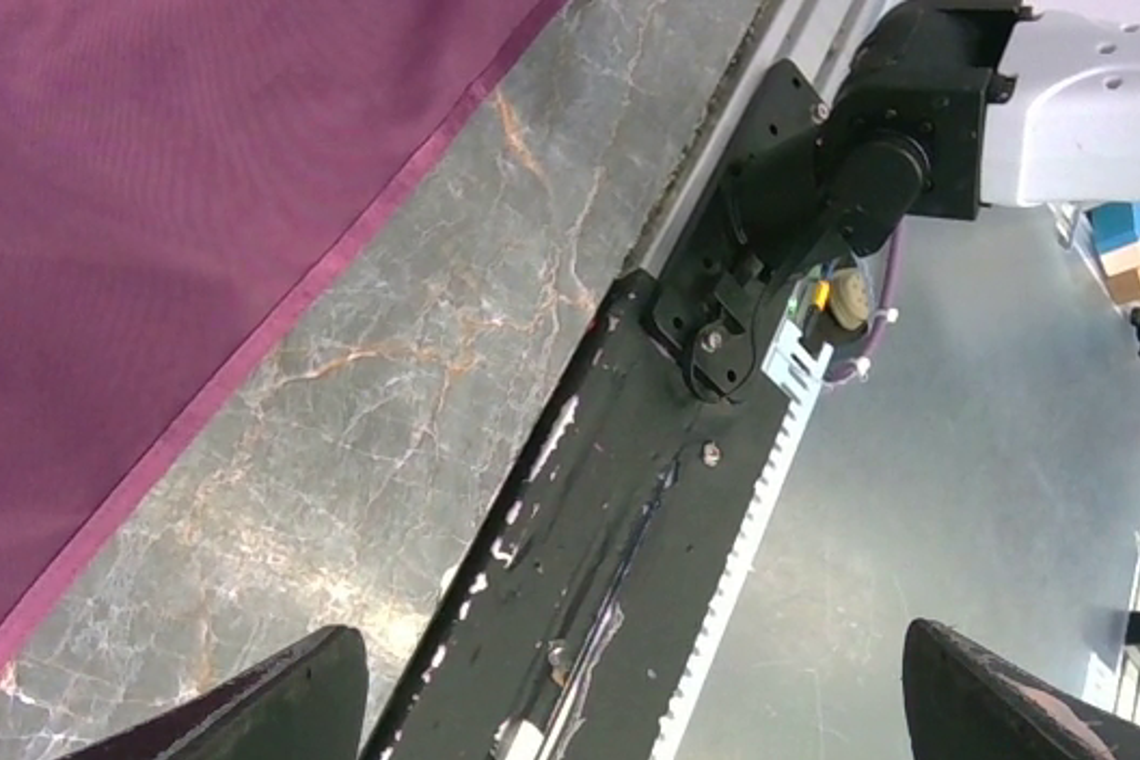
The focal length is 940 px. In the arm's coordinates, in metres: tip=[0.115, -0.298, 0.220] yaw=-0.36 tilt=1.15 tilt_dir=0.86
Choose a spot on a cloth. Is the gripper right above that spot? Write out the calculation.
Cloth: at (50, 193)
Spot straight below the gripper: (253, 654)
Offset right in the picture ≈ -0.071 m
Offset up in the picture ≈ 0.142 m
Picture right, in the arm's axes = (cos(yaw), sin(yaw)) = (cos(-0.36), sin(-0.36)) = (0.936, -0.352)
Picture up, in the arm's axes = (-sin(yaw), cos(yaw)) = (0.352, 0.936)
Move = offset right × picture right + offset up × picture up = -0.071 × (0.936, -0.352) + 0.142 × (0.352, 0.936) = (-0.016, 0.158) m
Goal = tip + move = (0.115, -0.298) + (-0.016, 0.158) = (0.099, -0.140) m
Distance to move = √((-0.016)² + 0.158²) = 0.159 m
Lined up (within 0.02 m)? 0.159 ≥ 0.02, so no
